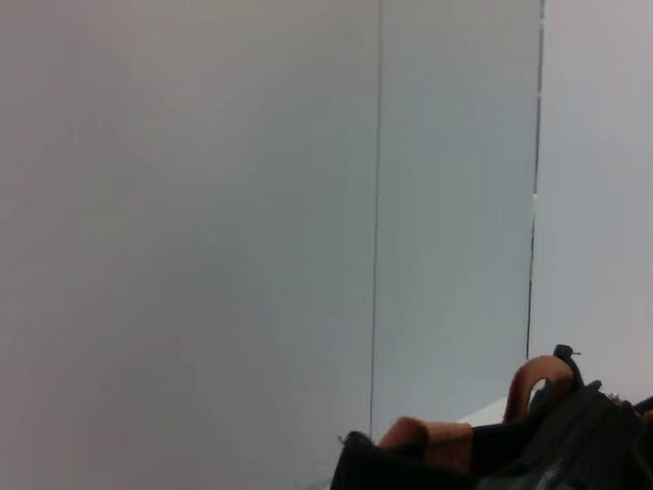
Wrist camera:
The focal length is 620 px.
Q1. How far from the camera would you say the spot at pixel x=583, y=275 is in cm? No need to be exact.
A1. 90 cm

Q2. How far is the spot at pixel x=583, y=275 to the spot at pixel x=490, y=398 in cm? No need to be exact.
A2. 22 cm

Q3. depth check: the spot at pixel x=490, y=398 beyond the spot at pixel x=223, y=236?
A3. yes

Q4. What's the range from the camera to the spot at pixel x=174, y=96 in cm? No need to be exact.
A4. 48 cm

